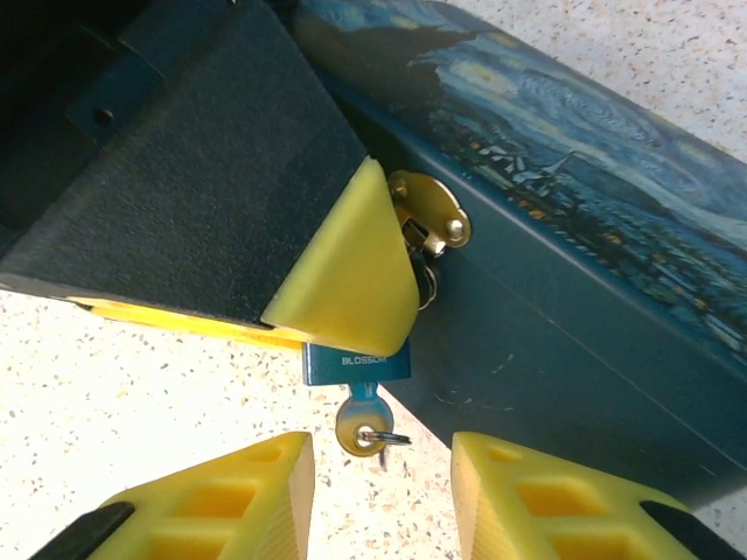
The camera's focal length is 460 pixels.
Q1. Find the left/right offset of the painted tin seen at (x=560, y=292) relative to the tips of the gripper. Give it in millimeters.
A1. Roughly 36 mm right.

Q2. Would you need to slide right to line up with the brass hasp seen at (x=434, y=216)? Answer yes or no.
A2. Yes.

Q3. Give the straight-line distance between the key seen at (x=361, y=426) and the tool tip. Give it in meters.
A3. Approximately 0.012 m.

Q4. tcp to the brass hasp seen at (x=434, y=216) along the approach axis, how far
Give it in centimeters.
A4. Something like 2.9 cm.

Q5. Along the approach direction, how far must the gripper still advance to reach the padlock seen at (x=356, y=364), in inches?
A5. Roughly 0.6 in ahead of the tips.

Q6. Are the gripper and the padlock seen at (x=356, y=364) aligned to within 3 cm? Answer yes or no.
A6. Yes.

